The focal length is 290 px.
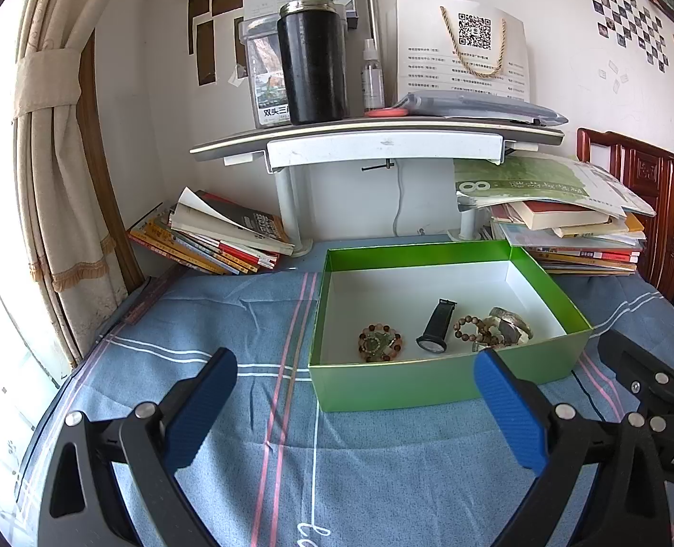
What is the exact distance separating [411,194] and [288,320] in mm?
367

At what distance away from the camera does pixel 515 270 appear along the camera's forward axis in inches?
14.60

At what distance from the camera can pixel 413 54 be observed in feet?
1.128

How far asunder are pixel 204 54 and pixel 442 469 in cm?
75.1

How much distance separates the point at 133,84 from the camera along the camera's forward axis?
1.334 feet

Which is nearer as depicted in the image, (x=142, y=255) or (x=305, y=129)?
(x=305, y=129)

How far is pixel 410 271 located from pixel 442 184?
10.58 inches

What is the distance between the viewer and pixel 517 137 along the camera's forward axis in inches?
10.05

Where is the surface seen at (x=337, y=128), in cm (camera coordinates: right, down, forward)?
(-0.1, -14.4, 26.7)

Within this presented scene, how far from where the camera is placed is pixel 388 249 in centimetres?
38.7

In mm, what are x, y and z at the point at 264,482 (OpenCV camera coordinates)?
(-65, 182, 202)

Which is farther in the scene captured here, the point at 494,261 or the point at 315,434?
the point at 494,261

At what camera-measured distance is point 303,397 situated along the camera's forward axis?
285 mm

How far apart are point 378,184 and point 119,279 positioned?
53.2cm

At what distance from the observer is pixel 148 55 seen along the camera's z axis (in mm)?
411

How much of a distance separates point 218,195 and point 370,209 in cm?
33.2

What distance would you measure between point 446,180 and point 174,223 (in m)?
0.515

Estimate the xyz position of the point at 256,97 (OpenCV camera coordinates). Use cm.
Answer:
(-12.0, -25.2, 35.8)

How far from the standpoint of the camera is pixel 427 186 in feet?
1.861

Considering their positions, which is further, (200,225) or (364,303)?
(200,225)

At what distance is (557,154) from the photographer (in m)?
0.493

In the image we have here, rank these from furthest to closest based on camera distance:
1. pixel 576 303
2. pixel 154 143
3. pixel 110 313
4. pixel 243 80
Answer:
pixel 154 143 > pixel 243 80 > pixel 110 313 > pixel 576 303

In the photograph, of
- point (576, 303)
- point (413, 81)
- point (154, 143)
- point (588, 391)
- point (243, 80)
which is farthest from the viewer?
point (154, 143)
